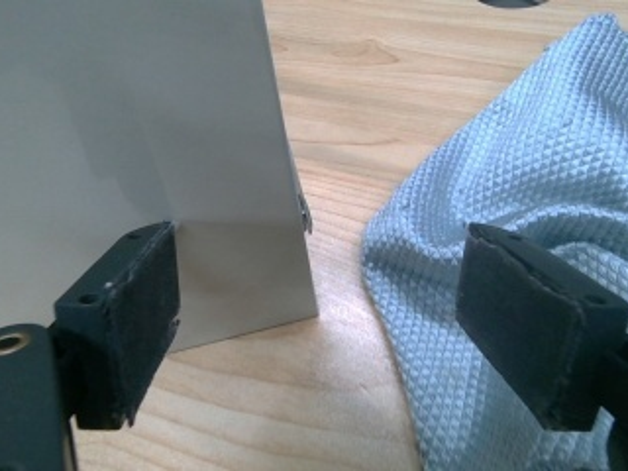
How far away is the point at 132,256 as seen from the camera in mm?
78

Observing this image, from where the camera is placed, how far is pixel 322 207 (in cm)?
18.3

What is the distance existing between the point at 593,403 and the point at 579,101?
0.12 meters

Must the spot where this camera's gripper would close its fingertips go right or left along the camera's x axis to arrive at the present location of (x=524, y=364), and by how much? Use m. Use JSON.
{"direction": "right", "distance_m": 0.038}

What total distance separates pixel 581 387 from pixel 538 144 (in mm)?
106

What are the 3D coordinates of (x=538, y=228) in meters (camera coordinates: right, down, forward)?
(0.075, -0.002, 0.149)

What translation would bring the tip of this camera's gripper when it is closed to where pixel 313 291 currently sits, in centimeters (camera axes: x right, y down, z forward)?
(-0.1, 1.2, 3.0)

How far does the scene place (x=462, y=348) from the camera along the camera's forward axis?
141 millimetres

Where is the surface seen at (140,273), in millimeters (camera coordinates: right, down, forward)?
(-32, 7, 76)

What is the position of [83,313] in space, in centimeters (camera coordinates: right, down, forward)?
(-3.6, 1.2, 6.4)

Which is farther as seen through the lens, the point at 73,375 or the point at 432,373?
the point at 432,373

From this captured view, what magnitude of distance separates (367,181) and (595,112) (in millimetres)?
84

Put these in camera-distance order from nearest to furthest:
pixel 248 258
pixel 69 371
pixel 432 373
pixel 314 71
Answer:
1. pixel 69 371
2. pixel 248 258
3. pixel 432 373
4. pixel 314 71

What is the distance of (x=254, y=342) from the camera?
0.15 m

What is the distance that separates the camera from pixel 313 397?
0.14 m

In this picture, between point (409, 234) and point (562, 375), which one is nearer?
point (562, 375)

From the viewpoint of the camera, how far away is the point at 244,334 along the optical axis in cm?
15.3

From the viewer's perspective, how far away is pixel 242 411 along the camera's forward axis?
138 millimetres

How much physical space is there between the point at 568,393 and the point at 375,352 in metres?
0.08

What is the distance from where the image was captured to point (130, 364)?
71 mm

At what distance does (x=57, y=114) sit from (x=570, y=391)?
10.1 centimetres

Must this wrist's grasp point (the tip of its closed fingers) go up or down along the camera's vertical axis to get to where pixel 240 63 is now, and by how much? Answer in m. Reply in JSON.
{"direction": "up", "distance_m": 0.036}

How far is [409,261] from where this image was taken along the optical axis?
14.5 centimetres

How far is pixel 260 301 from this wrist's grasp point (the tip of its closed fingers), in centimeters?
3.0

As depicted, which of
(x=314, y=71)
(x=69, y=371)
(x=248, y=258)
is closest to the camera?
(x=69, y=371)

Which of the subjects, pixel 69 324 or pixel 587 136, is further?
pixel 587 136

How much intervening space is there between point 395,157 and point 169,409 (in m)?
0.14
